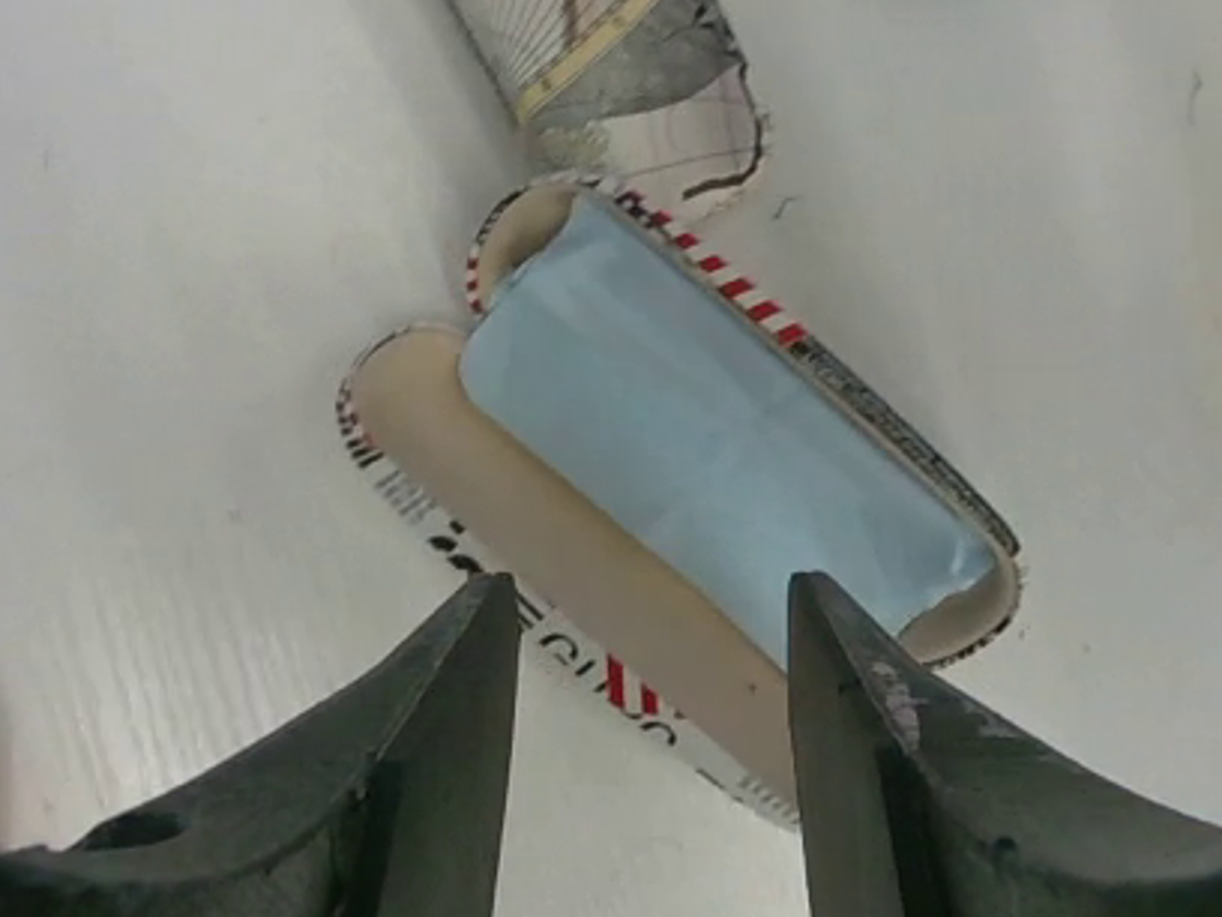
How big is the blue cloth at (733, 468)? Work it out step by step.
Actual size ≈ 13.1 cm
Edges: (509, 276), (910, 619)
Size in pixels = √((910 − 509)² + (619 − 276)²) = 528 px
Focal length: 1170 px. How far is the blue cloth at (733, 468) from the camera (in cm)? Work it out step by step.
Distance = focal length × actual size ÷ size in pixels = 1170 × 13.1 ÷ 528 = 29.0 cm
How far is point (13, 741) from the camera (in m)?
0.277
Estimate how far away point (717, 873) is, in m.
0.306
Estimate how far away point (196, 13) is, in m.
0.298
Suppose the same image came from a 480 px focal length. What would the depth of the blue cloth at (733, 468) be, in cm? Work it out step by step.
Distance = focal length × actual size ÷ size in pixels = 480 × 13.1 ÷ 528 = 11.9 cm
